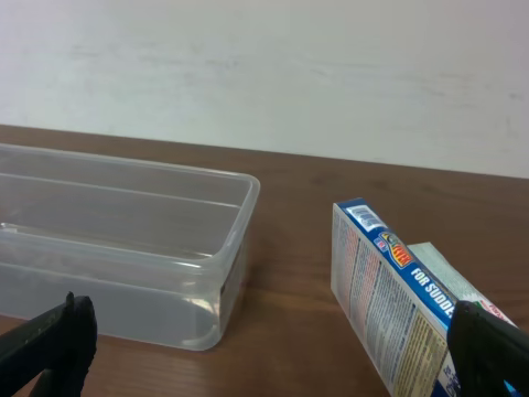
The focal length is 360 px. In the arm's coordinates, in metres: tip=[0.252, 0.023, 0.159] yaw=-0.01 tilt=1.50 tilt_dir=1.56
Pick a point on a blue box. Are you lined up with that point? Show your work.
Blue box: pixel (390, 298)
Going straight down, the gripper lands: below the picture
Error right in the picture ≈ 0.077 m
Error up in the picture ≈ 0.107 m
Picture right, in the arm's axes = (cos(yaw), sin(yaw)) = (cos(-0.01), sin(-0.01)) = (1.000, -0.010)
Picture up, in the arm's axes = (-sin(yaw), cos(yaw)) = (0.010, 1.000)
Move = error right × picture right + error up × picture up = 0.077 × (1.000, -0.010) + 0.107 × (0.010, 1.000) = (0.078, 0.106) m
New position = tip + move = (0.252, 0.023) + (0.078, 0.106) = (0.330, 0.129) m
Distance to move = √(0.078² + 0.106²) = 0.132 m
Lined up (within 0.02 m)? 0.132 ≥ 0.02, so no
